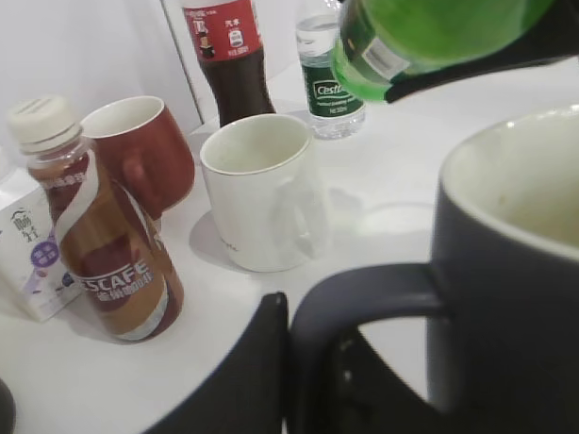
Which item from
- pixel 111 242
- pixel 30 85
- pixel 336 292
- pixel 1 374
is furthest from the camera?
pixel 30 85

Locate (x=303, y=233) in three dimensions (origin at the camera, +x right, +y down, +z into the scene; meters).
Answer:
(0.010, 0.012, 0.330)

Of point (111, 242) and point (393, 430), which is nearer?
point (393, 430)

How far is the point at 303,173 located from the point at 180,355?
142 millimetres

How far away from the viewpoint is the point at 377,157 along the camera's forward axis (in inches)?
17.35

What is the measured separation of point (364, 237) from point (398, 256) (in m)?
0.033

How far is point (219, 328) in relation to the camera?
313 mm

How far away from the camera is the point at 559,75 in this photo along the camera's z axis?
49.6 centimetres

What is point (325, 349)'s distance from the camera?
88 mm

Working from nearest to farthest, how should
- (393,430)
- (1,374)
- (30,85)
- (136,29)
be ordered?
1. (393,430)
2. (1,374)
3. (30,85)
4. (136,29)

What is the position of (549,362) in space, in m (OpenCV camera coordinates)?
(0.042, 0.023, 0.076)

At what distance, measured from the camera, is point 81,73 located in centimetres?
44.7

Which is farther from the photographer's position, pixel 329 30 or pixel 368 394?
pixel 329 30

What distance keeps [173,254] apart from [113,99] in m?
0.199

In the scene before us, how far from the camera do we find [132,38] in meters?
0.482

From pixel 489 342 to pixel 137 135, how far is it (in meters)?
0.366

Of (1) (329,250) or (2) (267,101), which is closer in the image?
(1) (329,250)

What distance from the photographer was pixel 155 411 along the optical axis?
0.274 meters

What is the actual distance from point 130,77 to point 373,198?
291 mm

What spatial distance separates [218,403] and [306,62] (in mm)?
419

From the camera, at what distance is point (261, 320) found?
0.101m

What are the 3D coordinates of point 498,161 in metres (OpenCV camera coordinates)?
(0.052, -0.014, 0.116)

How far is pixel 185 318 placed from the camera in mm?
325
